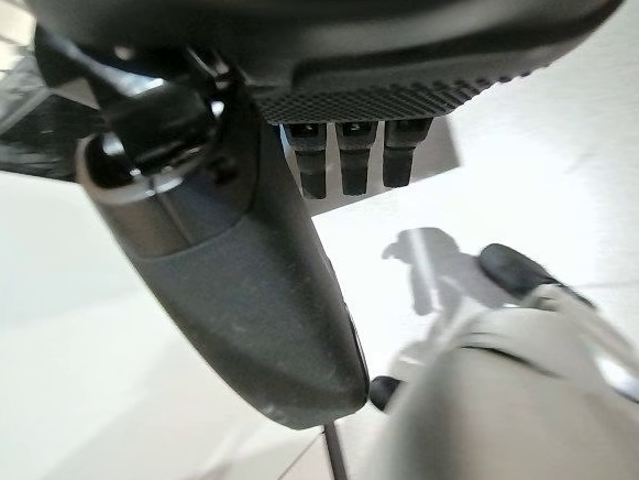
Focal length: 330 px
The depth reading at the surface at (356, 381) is 82 mm.
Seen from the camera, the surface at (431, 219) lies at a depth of 682 mm.
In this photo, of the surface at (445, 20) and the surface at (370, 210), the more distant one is the surface at (370, 210).
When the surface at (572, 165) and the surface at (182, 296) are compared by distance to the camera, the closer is the surface at (182, 296).
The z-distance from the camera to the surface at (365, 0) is 43 mm.
